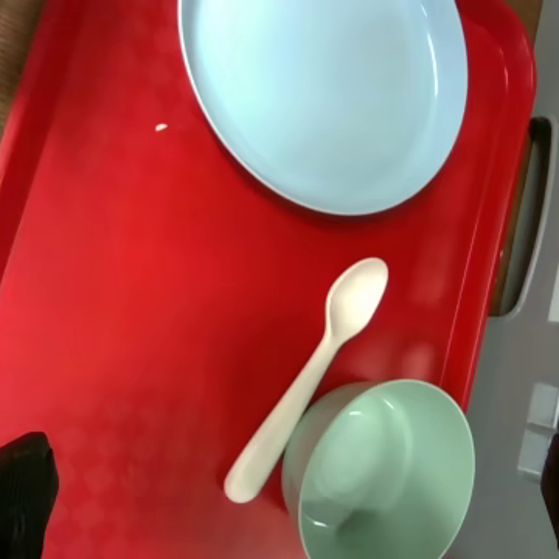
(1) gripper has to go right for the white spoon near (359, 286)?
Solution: Yes.
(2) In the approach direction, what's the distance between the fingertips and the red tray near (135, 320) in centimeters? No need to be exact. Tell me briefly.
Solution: 15 cm.
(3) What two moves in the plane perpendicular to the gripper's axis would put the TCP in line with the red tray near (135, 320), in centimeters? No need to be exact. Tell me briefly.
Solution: You'd move 8 cm to the left and 6 cm down.
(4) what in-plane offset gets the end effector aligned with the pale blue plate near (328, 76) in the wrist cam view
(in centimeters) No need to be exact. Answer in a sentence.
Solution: The offset is 1 cm to the right and 5 cm up.
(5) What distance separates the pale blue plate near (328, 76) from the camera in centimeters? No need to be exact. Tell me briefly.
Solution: Approximately 30 cm.
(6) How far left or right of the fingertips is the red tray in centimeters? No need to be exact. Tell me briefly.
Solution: My estimate is 8 cm to the left.
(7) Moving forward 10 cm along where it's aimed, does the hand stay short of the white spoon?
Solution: Yes.
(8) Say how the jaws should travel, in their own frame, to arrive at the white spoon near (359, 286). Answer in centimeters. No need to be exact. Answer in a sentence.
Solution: Go 3 cm to the right, 6 cm down and 20 cm forward.
